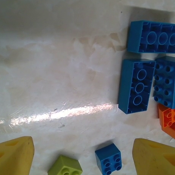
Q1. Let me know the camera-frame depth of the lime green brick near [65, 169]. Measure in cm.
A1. 18.0

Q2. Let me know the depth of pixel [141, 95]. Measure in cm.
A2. 18.7

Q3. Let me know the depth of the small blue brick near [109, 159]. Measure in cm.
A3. 20.4

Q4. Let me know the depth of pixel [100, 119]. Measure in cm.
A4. 20.0

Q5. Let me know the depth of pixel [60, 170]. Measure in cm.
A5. 17.9

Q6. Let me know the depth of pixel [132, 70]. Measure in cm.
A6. 16.5

